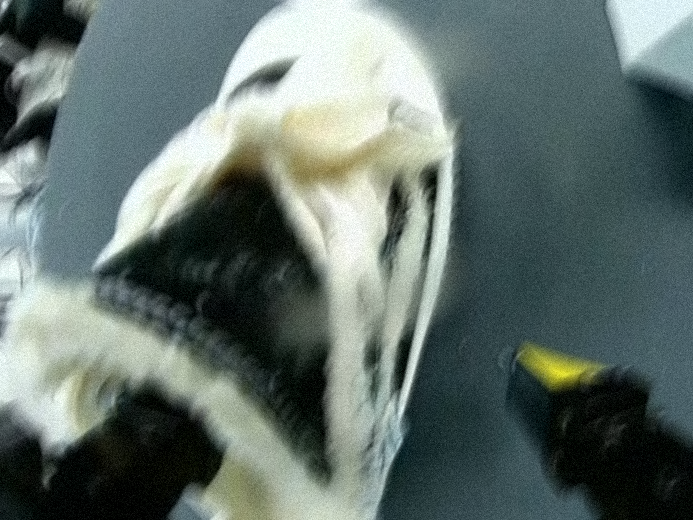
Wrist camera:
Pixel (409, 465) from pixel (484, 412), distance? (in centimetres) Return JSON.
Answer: {"estimate_cm": 4.9}
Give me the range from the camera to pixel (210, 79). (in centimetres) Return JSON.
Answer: {"estimate_cm": 16.3}
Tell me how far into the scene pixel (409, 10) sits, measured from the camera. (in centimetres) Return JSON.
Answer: {"estimate_cm": 14.6}
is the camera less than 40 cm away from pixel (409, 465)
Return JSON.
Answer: {"estimate": true}
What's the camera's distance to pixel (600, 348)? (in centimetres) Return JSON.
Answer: {"estimate_cm": 14.3}
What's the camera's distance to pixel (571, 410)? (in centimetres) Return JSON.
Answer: {"estimate_cm": 6.4}
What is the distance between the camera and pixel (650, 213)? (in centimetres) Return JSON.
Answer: {"estimate_cm": 13.4}
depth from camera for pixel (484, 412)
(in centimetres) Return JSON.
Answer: {"estimate_cm": 15.4}
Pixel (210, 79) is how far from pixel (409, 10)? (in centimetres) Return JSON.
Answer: {"estimate_cm": 11.2}
